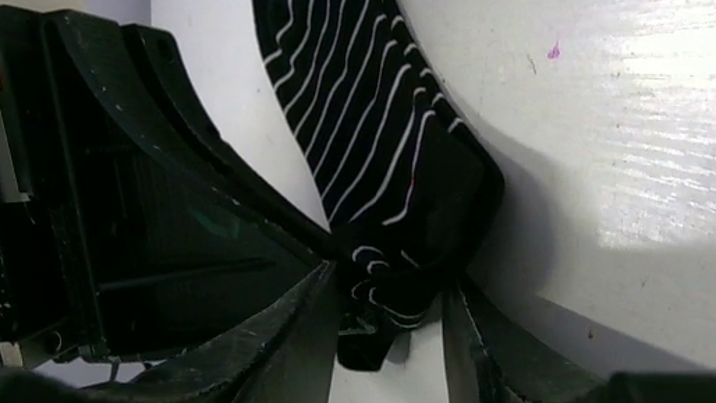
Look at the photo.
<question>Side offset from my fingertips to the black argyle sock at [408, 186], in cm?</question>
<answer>0.5 centimetres to the right</answer>
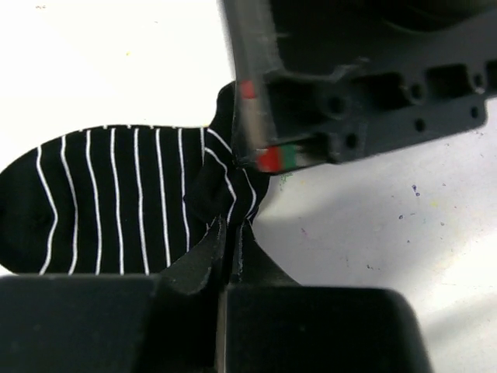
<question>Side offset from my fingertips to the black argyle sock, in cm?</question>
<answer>7.5 centimetres to the left</answer>
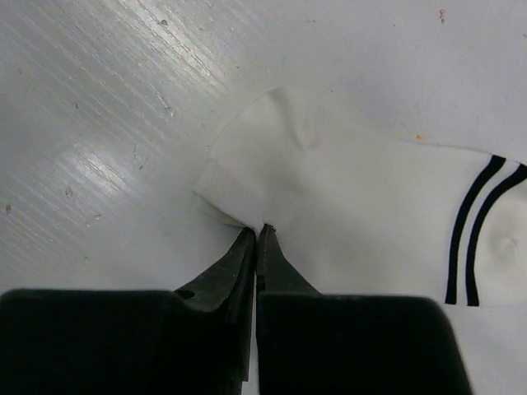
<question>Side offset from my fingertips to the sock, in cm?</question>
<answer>5.7 centimetres to the right</answer>
